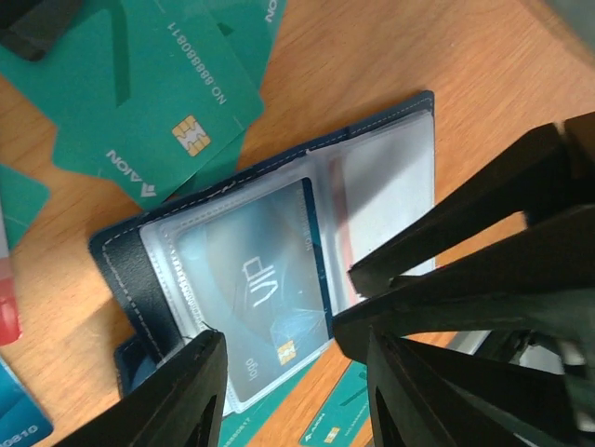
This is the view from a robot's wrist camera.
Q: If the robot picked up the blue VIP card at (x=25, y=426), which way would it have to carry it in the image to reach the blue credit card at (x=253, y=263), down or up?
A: up
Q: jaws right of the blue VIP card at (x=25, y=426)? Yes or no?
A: Yes
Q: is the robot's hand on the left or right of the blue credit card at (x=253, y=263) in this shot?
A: right
